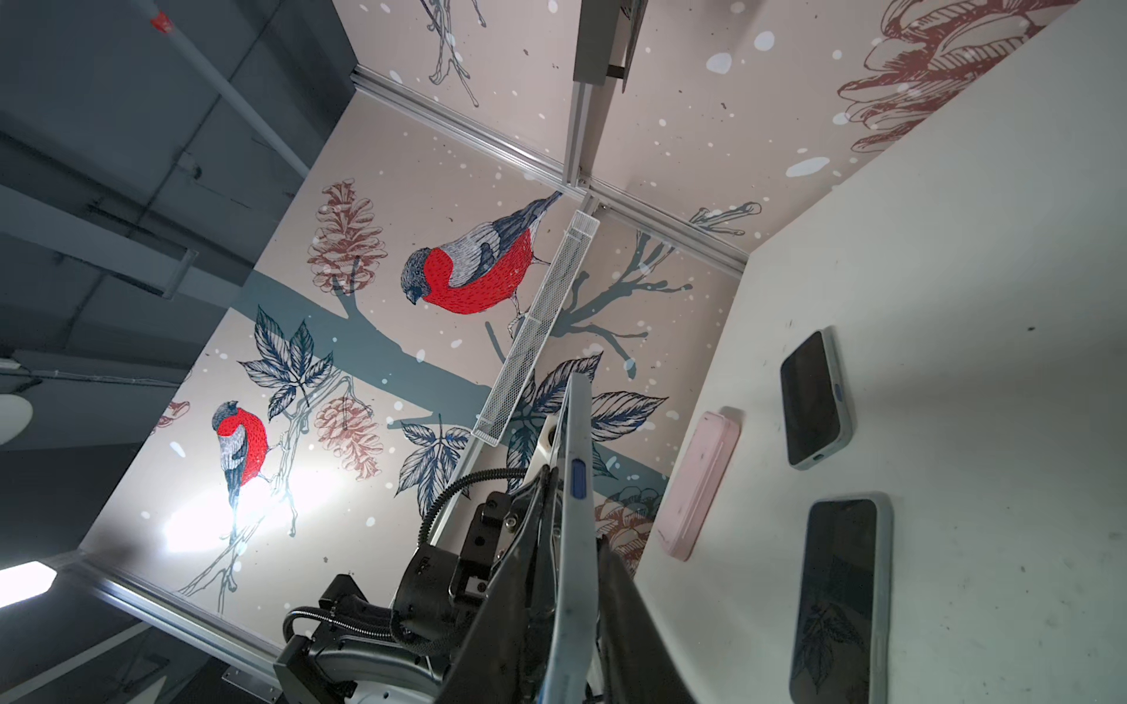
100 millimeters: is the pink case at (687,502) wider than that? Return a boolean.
False
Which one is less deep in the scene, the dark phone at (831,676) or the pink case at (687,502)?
The dark phone
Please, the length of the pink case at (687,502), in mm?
200 millimeters
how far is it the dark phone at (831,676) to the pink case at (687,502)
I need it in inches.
11.4 inches
